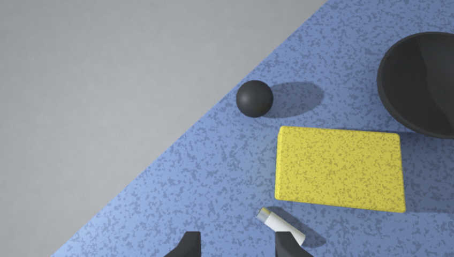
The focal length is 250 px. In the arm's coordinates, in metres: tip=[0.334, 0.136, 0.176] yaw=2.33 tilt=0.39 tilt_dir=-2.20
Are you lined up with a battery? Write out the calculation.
Battery: pixel (279, 224)
Where the gripper would land: (245, 226)
Gap right in the picture ≈ 0.034 m
Gap up in the picture ≈ 0.004 m
Picture right, in the arm's axes = (cos(yaw), sin(yaw)) = (cos(2.33), sin(2.33)) = (-0.688, 0.725)
Picture up, in the arm's axes = (-sin(yaw), cos(yaw)) = (-0.725, -0.688)
Move = gap right × picture right + gap up × picture up = 0.034 × (-0.688, 0.725) + 0.004 × (-0.725, -0.688) = (-0.026, 0.022) m
Target = tip + move = (0.334, 0.136) + (-0.026, 0.022) = (0.308, 0.158) m
Distance to move = √((-0.026)² + 0.022²) = 0.034 m
Lined up (within 0.02 m)? 0.034 ≥ 0.02, so no
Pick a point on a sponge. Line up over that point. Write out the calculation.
Sponge: pixel (340, 168)
Where the gripper would land: (245, 226)
Gap right in the picture ≈ 0.092 m
Gap up in the picture ≈ 0.055 m
Picture right, in the arm's axes = (cos(yaw), sin(yaw)) = (cos(2.33), sin(2.33)) = (-0.688, 0.725)
Picture up, in the arm's axes = (-sin(yaw), cos(yaw)) = (-0.725, -0.688)
Move = gap right × picture right + gap up × picture up = 0.092 × (-0.688, 0.725) + 0.055 × (-0.725, -0.688) = (-0.103, 0.029) m
Target = tip + move = (0.334, 0.136) + (-0.103, 0.029) = (0.231, 0.165) m
Distance to move = √((-0.103)² + 0.029²) = 0.107 m
Lined up to begin with (within 0.02 m)? 0.107 ≥ 0.02, so no
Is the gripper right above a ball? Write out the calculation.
Ball: pixel (254, 98)
Where the gripper would land: (245, 226)
Gap right in the picture ≈ 0.014 m
Gap up in the picture ≈ 0.128 m
Picture right, in the arm's axes = (cos(yaw), sin(yaw)) = (cos(2.33), sin(2.33)) = (-0.688, 0.725)
Picture up, in the arm's axes = (-sin(yaw), cos(yaw)) = (-0.725, -0.688)
Move = gap right × picture right + gap up × picture up = 0.014 × (-0.688, 0.725) + 0.128 × (-0.725, -0.688) = (-0.102, -0.078) m
Target = tip + move = (0.334, 0.136) + (-0.102, -0.078) = (0.232, 0.058) m
Distance to move = √((-0.102)² + (-0.078)²) = 0.128 m
Lined up (within 0.02 m)? 0.128 ≥ 0.02, so no
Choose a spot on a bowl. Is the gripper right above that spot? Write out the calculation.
Bowl: pixel (420, 83)
Where the gripper would land: (245, 226)
Gap right in the picture ≈ 0.203 m
Gap up in the picture ≈ 0.153 m
Picture right, in the arm's axes = (cos(yaw), sin(yaw)) = (cos(2.33), sin(2.33)) = (-0.688, 0.725)
Picture up, in the arm's axes = (-sin(yaw), cos(yaw)) = (-0.725, -0.688)
Move = gap right × picture right + gap up × picture up = 0.203 × (-0.688, 0.725) + 0.153 × (-0.725, -0.688) = (-0.251, 0.042) m
Target = tip + move = (0.334, 0.136) + (-0.251, 0.042) = (0.083, 0.178) m
Distance to move = √((-0.251)² + 0.042²) = 0.254 m
Lined up (within 0.02 m)? 0.254 ≥ 0.02, so no
